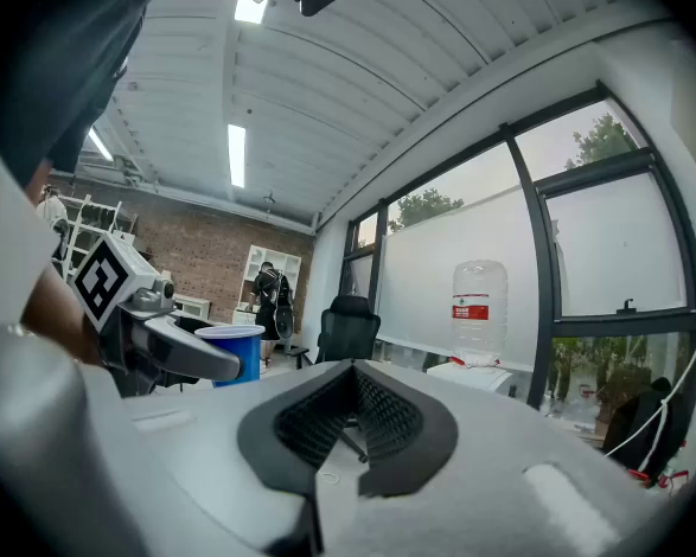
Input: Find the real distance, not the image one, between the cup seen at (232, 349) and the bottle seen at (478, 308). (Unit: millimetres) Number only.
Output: 745
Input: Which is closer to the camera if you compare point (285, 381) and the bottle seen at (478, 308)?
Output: point (285, 381)
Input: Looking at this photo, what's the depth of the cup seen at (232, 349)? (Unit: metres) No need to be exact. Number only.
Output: 0.14
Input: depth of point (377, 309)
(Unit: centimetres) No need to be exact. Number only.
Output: 207
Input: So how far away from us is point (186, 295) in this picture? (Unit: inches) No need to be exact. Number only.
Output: 104
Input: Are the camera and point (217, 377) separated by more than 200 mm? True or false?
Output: false
